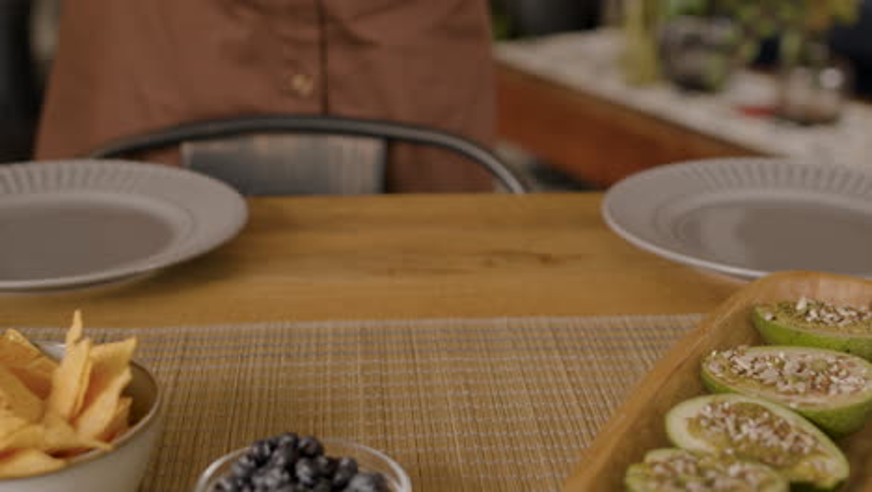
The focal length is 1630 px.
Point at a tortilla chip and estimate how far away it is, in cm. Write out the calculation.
Position in the image: (71, 381)
Endpoints: (60, 416), (82, 340)
Span in the image = sqrt((82 - 60)^2 + (416 - 340)^2) = 79 px
True span ≈ 4.6 cm
Distance from the camera = focal length * true span / span in the image = 1630 * 4.6 / 79 = 94.9 cm
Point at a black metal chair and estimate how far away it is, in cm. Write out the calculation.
Position in the image: (300, 153)
Endpoints: (95, 150), (513, 172)
Span in the image = sqrt((513 - 95)^2 + (172 - 150)^2) = 419 px
True span ≈ 41.2 cm
Distance from the camera = focal length * true span / span in the image = 1630 * 41.2 / 419 = 160.3 cm
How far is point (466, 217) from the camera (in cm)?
136.8
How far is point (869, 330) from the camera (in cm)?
102.4
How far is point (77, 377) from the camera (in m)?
0.941
